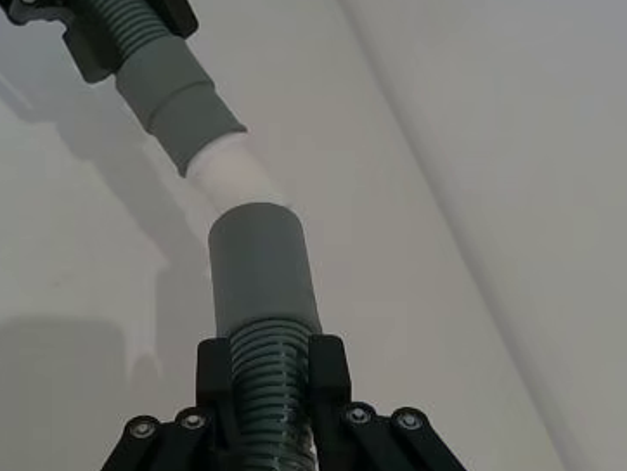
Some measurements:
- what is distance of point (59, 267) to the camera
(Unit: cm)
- 24.3 cm
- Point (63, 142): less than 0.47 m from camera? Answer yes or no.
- yes
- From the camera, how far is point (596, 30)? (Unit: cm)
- 43.1 cm
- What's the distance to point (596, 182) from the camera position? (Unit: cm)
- 42.8 cm
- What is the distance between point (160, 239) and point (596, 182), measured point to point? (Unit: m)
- 0.278 m
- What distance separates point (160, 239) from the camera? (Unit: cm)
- 27.8 cm
